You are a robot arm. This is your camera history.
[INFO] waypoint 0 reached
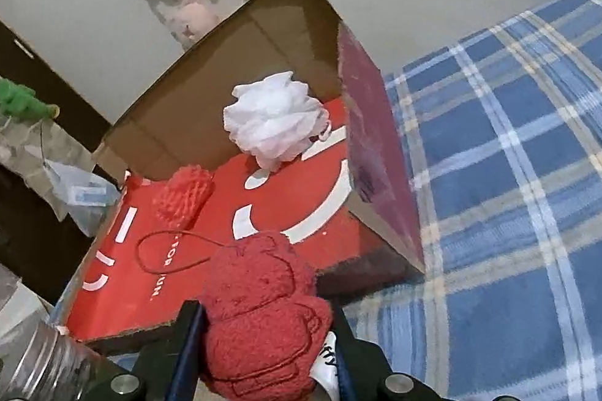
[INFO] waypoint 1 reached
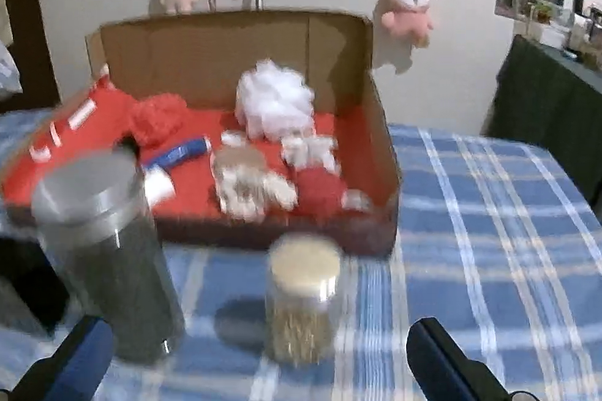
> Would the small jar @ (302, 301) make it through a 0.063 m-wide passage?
Yes.
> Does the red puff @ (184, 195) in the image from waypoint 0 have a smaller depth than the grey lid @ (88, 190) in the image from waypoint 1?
No.
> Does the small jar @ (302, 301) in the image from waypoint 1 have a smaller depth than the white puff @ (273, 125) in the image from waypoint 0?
Yes.
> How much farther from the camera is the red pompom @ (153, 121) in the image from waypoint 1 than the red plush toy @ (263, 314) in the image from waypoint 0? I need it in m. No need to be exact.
0.30 m.
